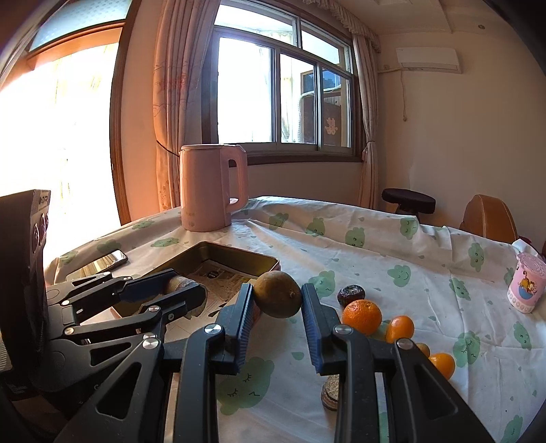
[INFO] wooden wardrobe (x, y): Not found.
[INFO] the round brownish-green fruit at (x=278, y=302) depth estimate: 0.106 meters.
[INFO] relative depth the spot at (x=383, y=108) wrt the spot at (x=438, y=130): 0.406 meters.
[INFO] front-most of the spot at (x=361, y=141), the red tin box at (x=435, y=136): Not in frame.
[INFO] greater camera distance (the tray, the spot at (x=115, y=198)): The spot at (x=115, y=198).
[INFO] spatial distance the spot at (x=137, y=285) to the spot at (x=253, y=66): 1.682 meters.
